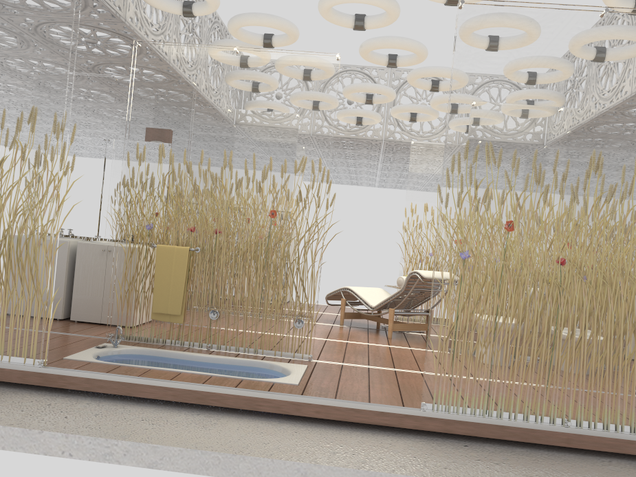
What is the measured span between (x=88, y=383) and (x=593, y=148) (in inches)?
140

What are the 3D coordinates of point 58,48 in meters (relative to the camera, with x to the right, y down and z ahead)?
(-1.72, -1.26, 4.05)

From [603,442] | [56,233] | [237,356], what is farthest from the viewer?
[237,356]

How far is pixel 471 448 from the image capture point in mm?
3700

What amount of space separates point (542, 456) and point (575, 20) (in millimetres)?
2678

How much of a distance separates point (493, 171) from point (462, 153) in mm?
221

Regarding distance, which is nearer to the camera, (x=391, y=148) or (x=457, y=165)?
(x=457, y=165)

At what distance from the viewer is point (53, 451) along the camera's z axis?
330 cm

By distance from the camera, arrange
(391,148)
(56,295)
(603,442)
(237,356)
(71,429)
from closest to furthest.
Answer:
1. (71,429)
2. (603,442)
3. (237,356)
4. (56,295)
5. (391,148)

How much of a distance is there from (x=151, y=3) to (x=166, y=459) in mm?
4033

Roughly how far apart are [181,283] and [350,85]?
3971mm

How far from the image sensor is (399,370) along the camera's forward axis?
513cm

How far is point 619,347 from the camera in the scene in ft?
12.2

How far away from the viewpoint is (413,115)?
9.26m

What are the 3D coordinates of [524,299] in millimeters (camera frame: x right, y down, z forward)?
(1281, 377, 3775)

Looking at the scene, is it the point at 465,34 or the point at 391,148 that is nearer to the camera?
the point at 465,34

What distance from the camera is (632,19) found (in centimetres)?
376

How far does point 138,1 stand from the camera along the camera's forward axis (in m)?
5.69

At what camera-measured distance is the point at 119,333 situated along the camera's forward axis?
4.87m

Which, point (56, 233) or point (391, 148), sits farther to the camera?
point (391, 148)

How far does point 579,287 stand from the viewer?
12.3ft

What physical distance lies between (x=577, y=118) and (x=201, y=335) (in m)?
3.36

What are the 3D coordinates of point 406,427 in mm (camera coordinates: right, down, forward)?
(559, 1195, 3839)
